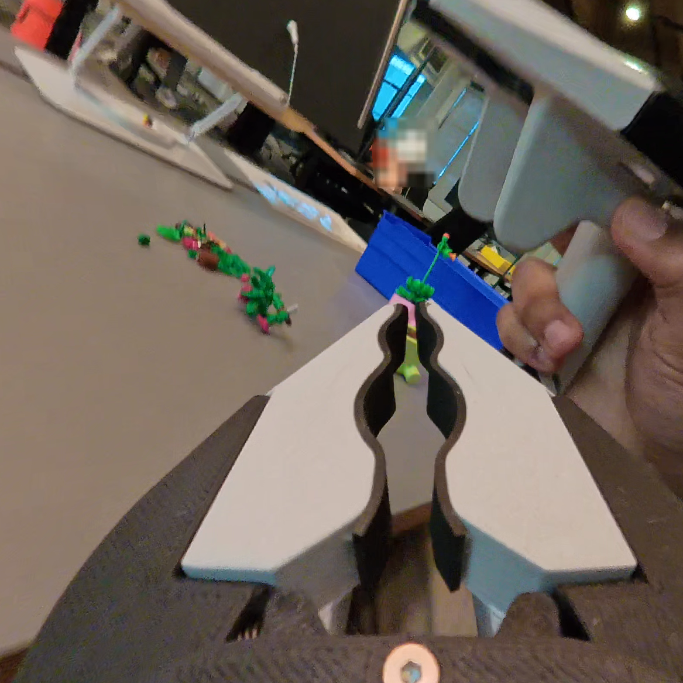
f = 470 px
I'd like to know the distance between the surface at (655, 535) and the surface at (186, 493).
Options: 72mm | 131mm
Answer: 72mm
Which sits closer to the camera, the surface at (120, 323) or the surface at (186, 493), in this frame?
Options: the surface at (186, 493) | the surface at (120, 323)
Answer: the surface at (186, 493)
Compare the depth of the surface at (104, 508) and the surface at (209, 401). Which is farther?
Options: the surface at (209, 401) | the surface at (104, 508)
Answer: the surface at (209, 401)
